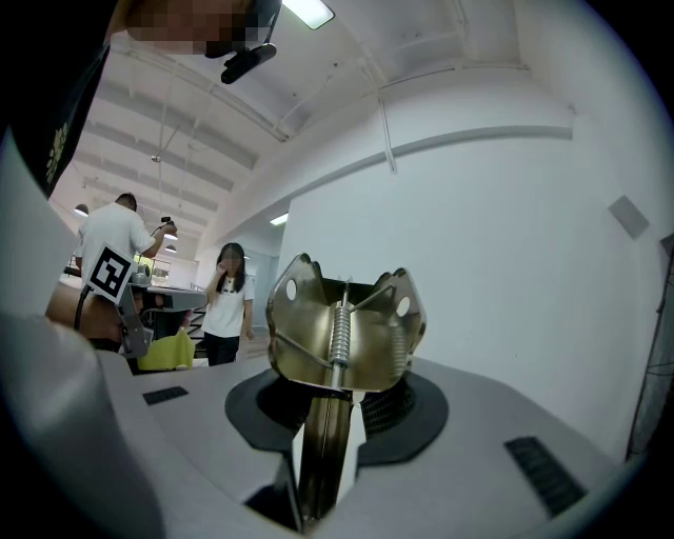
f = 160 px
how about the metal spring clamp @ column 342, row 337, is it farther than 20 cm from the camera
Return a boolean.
false

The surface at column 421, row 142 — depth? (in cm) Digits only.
74.4

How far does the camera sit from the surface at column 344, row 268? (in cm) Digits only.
94.3

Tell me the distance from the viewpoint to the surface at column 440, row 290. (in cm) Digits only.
61.3

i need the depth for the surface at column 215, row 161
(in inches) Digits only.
106.3

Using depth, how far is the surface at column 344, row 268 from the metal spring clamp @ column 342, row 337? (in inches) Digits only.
33.2

